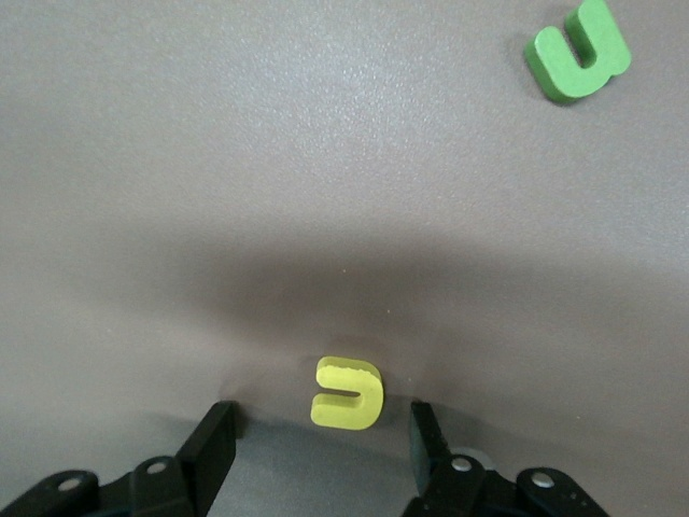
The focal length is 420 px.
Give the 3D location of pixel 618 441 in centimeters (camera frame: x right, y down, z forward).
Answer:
(10.0, 6.6, 15.3)

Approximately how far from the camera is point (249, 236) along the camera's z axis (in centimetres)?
13.9

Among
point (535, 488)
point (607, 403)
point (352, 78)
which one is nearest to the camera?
point (535, 488)

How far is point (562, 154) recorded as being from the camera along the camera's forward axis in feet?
0.44

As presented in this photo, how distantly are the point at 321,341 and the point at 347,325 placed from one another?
0.036 feet

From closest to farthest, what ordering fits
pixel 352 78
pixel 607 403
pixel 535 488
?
1. pixel 535 488
2. pixel 352 78
3. pixel 607 403

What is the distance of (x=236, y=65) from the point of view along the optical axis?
0.13m

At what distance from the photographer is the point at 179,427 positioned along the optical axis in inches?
6.02

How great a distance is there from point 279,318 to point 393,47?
0.10 meters

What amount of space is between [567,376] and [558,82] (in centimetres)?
9.9

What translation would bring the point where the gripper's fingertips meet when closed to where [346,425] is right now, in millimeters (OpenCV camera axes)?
(10, -6, -21)

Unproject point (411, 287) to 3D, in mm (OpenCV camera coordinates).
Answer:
(22, 8, 142)

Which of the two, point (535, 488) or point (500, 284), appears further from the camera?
point (500, 284)

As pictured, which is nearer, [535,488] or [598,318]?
[535,488]

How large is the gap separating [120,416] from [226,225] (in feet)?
0.27

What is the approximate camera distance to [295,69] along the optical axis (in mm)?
130

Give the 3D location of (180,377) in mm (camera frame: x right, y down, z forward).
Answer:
(-60, 41, 149)

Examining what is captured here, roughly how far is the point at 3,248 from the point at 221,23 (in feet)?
0.34

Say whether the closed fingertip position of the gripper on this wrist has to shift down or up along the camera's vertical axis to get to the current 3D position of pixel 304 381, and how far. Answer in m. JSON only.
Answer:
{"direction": "up", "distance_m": 0.020}

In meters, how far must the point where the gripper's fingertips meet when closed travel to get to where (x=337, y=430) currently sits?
0.01

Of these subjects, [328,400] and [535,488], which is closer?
[535,488]

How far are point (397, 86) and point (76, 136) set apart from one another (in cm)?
10.4

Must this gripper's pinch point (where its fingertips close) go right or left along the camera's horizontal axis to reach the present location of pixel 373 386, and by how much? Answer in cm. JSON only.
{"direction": "right", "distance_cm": 1.9}

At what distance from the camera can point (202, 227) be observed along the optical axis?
0.456ft

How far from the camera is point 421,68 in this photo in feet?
0.42

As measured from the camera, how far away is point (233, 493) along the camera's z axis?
0.519ft

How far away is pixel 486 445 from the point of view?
154mm
